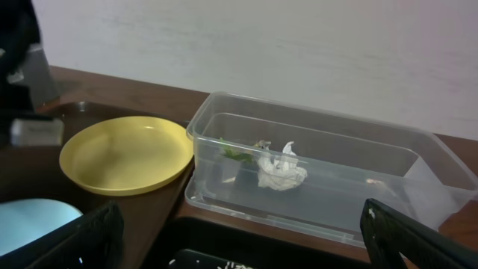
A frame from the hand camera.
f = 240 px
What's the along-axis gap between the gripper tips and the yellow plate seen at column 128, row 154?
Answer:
roughly 25.3 cm
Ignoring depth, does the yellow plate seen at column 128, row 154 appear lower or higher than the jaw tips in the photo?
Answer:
higher
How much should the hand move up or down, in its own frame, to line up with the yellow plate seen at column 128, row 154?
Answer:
11.3 cm down
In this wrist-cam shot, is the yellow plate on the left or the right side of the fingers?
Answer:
left
